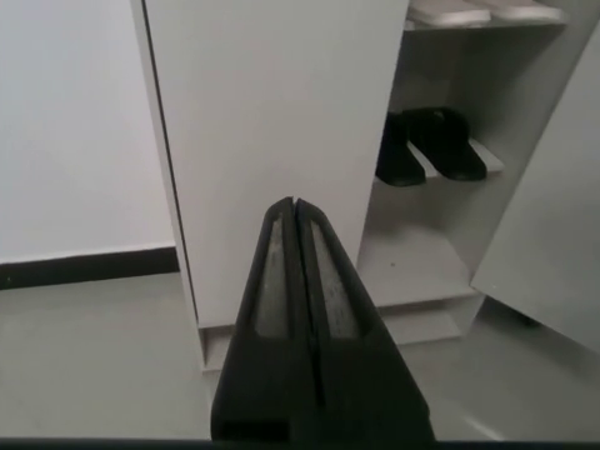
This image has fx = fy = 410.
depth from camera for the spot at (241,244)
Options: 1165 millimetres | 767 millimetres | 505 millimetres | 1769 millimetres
505 millimetres
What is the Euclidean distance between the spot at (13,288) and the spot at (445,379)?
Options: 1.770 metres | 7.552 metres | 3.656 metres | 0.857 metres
0.857 metres
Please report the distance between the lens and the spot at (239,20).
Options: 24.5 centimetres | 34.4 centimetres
34.4 centimetres
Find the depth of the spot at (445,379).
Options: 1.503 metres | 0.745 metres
0.745 metres
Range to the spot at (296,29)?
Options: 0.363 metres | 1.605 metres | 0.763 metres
0.363 metres
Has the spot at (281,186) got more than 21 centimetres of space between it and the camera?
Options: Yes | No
Yes
